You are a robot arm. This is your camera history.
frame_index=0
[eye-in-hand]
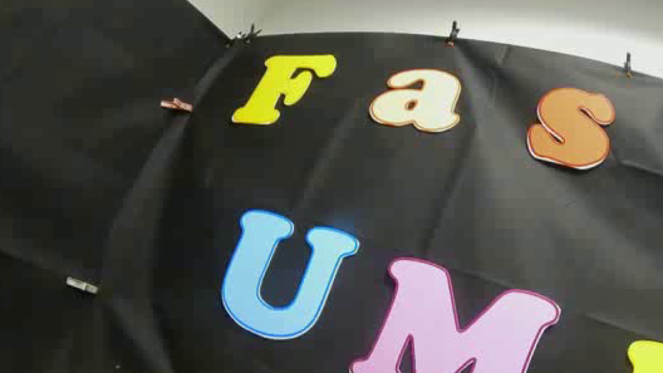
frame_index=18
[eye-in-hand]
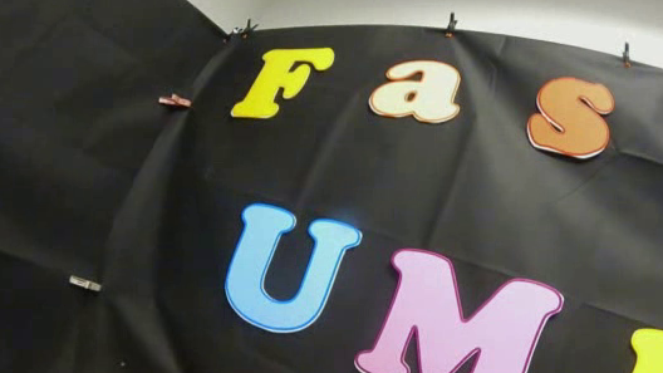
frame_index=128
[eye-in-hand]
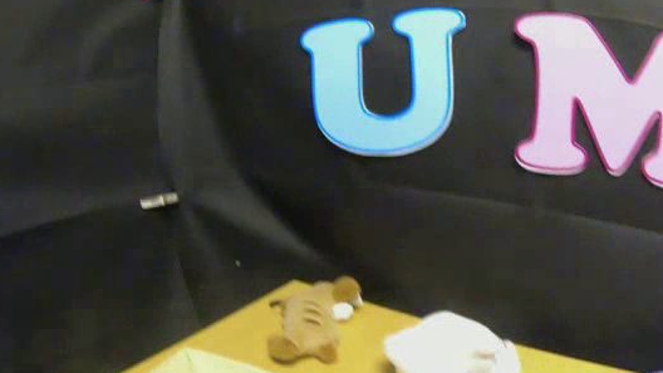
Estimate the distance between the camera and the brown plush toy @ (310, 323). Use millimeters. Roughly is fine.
around 680 mm
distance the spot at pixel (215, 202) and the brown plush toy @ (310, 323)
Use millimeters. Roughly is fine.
around 554 mm
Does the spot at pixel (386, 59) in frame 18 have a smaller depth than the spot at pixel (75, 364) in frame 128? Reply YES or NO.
NO
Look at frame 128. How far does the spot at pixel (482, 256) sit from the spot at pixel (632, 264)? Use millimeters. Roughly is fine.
around 281 mm
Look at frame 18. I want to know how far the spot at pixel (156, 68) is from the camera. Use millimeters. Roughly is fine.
around 1343 mm
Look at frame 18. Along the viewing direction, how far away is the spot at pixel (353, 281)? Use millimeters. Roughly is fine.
around 884 mm
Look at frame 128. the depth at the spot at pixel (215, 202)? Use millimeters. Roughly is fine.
around 1102 mm
